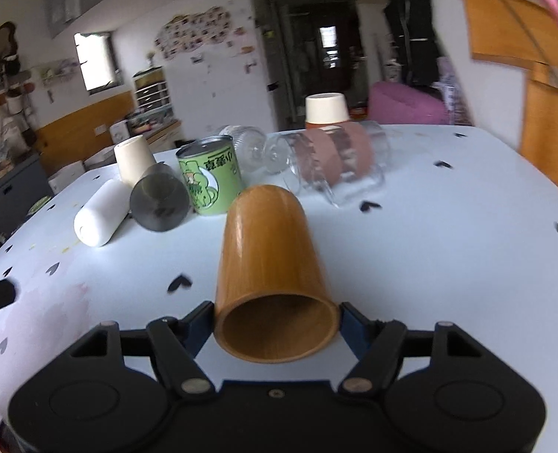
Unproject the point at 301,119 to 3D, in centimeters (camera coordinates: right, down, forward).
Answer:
(29.9, -145.5, 354.5)

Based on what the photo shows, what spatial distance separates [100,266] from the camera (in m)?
0.273

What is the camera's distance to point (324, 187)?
30.4cm

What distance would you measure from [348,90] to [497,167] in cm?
396.7

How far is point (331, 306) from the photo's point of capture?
0.121 m

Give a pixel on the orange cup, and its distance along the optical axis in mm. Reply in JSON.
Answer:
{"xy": [269, 249], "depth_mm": 134}

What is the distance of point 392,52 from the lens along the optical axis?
169.1 centimetres

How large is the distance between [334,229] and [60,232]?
1.536ft

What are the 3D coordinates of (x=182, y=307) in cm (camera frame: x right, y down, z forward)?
(-7.7, 6.4, 20.6)

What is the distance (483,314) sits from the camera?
0.146 meters

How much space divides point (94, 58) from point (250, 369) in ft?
10.699

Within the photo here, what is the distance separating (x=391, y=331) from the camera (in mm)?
81

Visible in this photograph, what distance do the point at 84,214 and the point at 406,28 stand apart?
1078 mm

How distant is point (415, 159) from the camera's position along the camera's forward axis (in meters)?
0.368

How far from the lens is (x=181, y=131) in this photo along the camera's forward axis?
2751 millimetres

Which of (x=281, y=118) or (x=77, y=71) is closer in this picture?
(x=77, y=71)

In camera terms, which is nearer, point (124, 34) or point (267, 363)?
point (267, 363)

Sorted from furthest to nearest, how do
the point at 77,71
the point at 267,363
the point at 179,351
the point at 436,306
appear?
1. the point at 77,71
2. the point at 436,306
3. the point at 267,363
4. the point at 179,351
